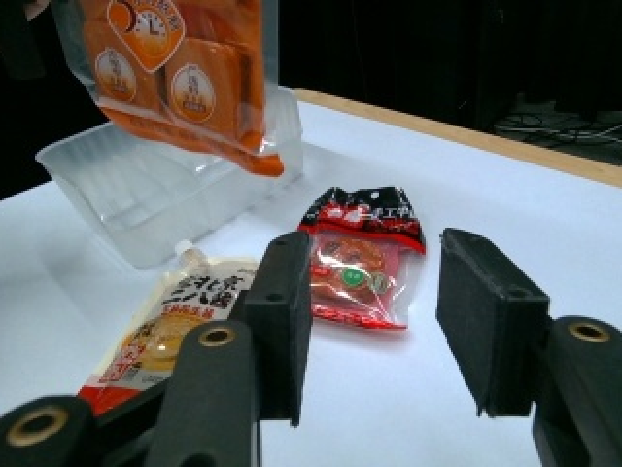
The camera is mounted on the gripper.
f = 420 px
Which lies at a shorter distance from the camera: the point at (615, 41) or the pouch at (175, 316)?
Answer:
the pouch at (175, 316)
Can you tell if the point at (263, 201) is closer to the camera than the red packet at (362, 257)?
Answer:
no
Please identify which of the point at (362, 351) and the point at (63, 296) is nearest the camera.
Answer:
the point at (362, 351)
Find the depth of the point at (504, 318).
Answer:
7 cm
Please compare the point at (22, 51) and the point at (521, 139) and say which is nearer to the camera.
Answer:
the point at (22, 51)
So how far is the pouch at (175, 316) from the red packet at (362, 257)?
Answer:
15 cm
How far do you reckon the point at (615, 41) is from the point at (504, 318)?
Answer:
220 cm
